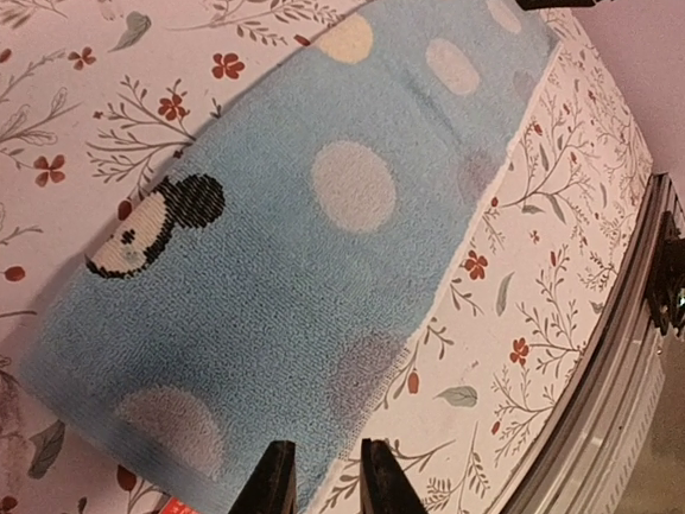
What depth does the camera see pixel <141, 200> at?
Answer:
14.2 cm or so.
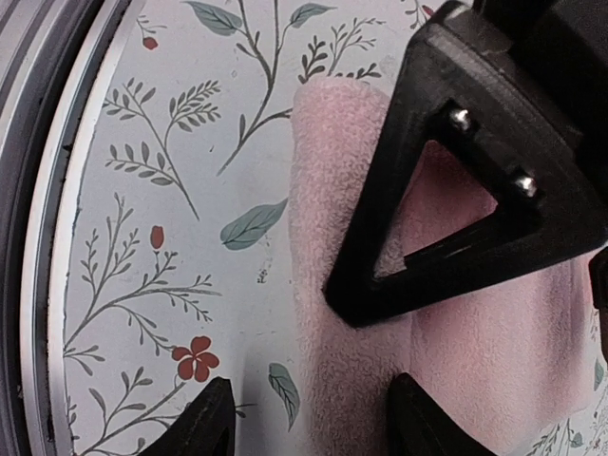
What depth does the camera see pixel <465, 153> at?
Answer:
7.3 cm or so.
